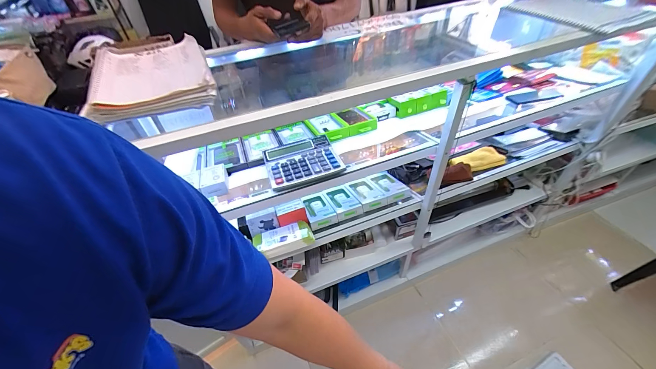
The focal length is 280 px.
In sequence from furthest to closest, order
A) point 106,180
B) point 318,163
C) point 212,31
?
point 212,31, point 318,163, point 106,180

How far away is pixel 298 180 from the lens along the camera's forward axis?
681mm

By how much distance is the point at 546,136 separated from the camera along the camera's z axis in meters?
1.17

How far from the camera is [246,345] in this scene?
44.69 inches

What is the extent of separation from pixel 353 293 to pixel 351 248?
32.6 cm

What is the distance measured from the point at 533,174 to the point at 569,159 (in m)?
0.14

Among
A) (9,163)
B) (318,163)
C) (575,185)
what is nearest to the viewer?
(9,163)

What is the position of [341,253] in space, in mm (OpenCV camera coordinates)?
(52, 266, 1063)

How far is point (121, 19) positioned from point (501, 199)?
2798mm

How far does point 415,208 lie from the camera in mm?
953

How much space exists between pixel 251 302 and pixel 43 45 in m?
2.39

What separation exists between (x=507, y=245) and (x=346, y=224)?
1.20 m

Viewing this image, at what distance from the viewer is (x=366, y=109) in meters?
0.96

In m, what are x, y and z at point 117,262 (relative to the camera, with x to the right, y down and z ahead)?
(-0.131, 0.049, 0.171)

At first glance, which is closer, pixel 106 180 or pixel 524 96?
pixel 106 180

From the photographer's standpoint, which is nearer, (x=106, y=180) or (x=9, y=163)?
(x=9, y=163)

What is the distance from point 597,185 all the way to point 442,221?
3.613ft

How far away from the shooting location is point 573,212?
1662 millimetres

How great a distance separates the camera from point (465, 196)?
121.7cm

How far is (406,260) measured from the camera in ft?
4.34

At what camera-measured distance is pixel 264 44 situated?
79.9 centimetres

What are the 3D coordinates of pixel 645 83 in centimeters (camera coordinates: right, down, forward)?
(101.8, -32.3, 88.3)

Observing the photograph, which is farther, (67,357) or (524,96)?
(524,96)
